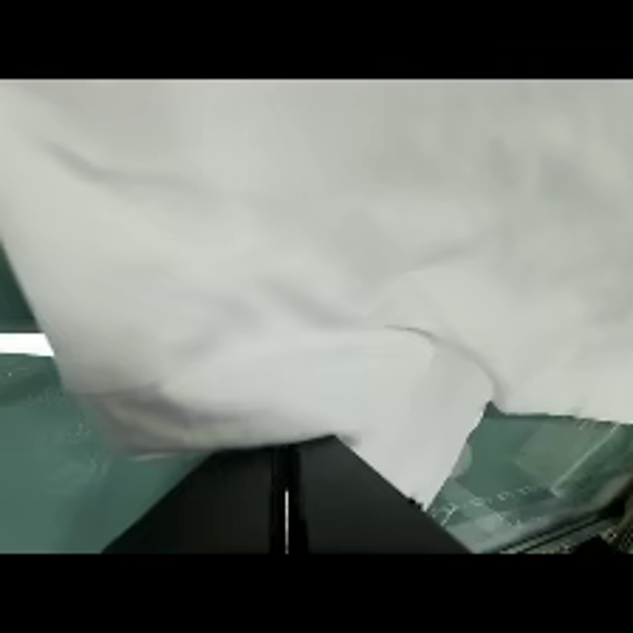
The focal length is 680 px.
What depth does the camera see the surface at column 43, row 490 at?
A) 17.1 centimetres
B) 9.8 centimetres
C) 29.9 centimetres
A
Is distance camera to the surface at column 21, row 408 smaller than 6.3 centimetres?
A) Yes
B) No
B
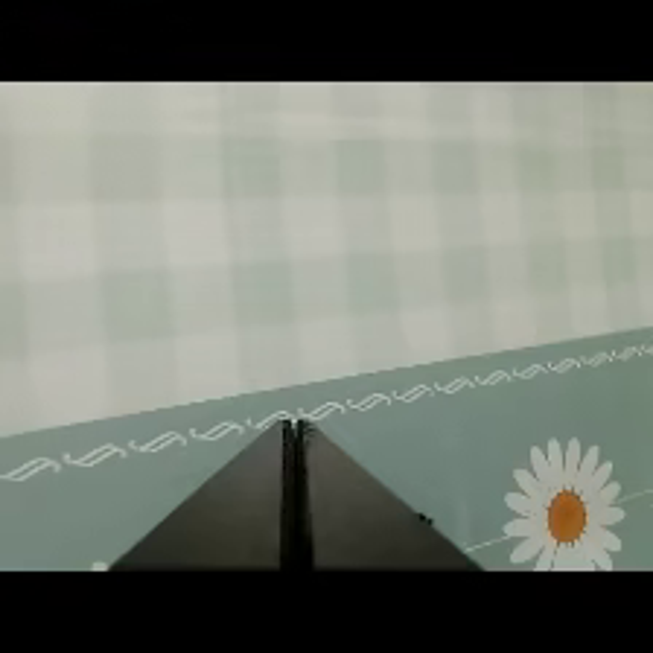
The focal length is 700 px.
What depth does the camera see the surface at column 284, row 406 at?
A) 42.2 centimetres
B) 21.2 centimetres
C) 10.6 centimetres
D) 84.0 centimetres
A
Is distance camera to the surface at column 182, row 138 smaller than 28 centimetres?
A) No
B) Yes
A
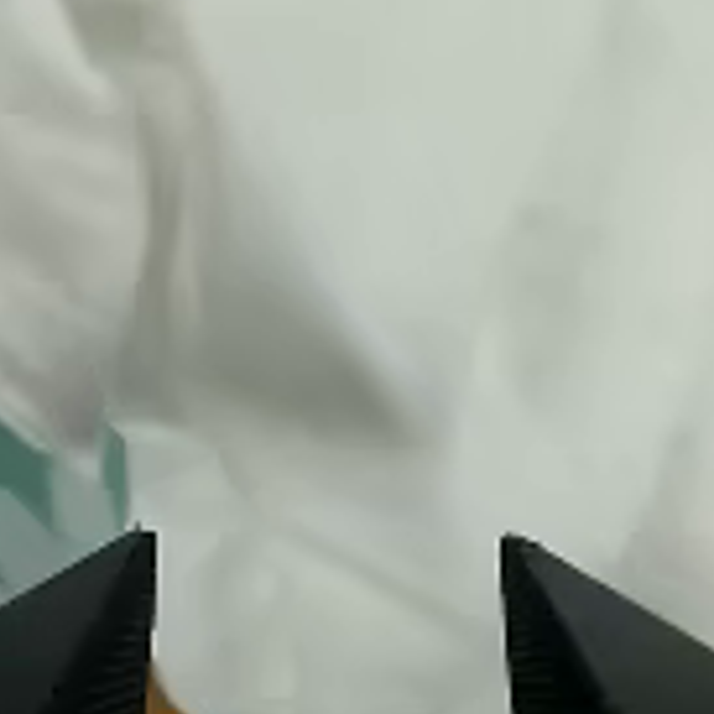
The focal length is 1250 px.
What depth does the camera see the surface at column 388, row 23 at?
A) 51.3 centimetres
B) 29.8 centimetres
B
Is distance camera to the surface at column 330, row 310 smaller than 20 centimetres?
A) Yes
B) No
B
